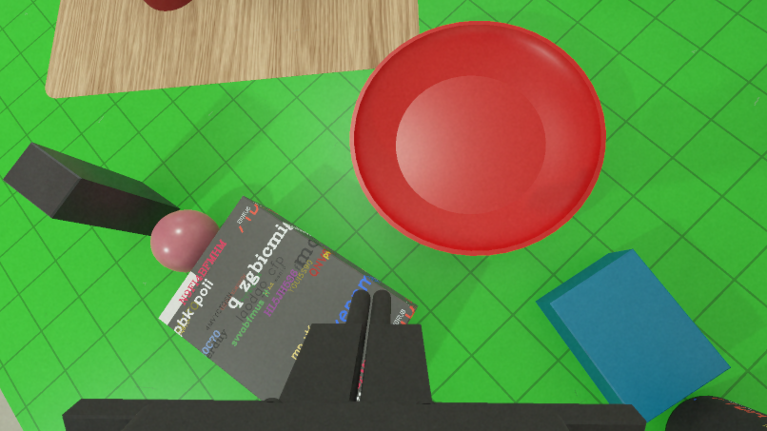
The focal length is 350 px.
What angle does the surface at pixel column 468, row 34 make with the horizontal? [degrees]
44
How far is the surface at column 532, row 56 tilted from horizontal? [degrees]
36
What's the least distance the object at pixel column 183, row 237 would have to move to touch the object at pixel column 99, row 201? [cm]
1.4
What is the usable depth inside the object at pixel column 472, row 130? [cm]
1.9
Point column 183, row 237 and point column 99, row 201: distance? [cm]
5.0
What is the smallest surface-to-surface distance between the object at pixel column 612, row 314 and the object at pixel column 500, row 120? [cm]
3.1
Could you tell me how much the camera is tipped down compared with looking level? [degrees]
77
